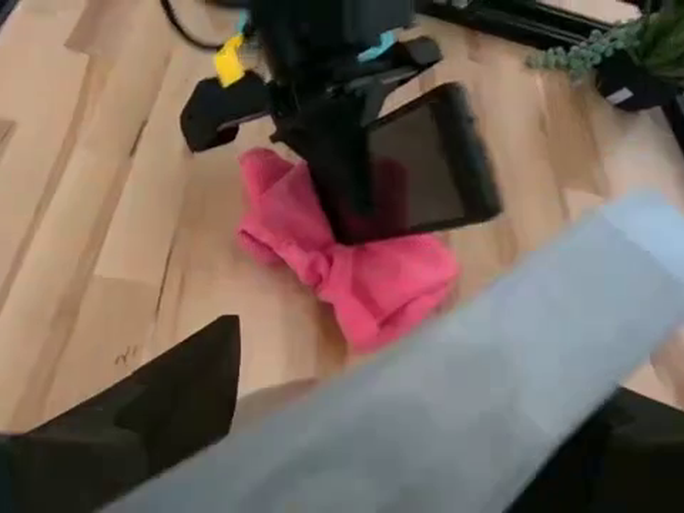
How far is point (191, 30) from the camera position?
1.450ft

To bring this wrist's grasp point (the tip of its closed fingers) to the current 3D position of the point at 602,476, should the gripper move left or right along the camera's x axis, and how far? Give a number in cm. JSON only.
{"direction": "right", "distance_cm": 3.2}

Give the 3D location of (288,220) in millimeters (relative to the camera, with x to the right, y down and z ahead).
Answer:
(-40, -27, 338)

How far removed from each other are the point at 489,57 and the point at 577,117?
4.93 inches

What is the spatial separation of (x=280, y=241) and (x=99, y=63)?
0.237 metres

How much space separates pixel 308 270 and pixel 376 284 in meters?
0.050

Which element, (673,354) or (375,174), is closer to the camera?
(375,174)

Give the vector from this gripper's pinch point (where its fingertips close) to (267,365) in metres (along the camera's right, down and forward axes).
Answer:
(-0.052, 0.054, 0.197)

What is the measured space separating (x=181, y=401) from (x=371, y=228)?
0.260m

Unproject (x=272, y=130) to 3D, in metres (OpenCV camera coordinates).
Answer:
(-0.062, -0.113, 0.410)

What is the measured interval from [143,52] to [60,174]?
15.4cm

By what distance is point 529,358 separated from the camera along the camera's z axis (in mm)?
65

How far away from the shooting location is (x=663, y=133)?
1.967 ft

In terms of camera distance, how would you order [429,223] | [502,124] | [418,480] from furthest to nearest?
[502,124] → [429,223] → [418,480]

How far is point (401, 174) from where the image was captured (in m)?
0.278

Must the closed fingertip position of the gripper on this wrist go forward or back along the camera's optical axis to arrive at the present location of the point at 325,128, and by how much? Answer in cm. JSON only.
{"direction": "forward", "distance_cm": 18.1}

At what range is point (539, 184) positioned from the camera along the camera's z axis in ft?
1.581

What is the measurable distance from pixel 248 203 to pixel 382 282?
12.3cm

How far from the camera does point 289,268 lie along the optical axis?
348 millimetres

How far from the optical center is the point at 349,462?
0.186 feet

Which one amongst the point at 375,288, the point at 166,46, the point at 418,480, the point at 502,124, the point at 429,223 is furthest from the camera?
the point at 502,124

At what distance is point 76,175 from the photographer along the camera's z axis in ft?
1.079

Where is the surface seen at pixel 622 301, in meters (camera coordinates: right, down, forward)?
(0.042, 0.007, 0.073)

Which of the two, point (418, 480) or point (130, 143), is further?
point (130, 143)

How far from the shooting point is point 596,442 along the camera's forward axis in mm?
63

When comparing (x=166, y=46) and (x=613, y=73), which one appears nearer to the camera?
(x=166, y=46)

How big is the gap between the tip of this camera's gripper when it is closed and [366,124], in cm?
21.3
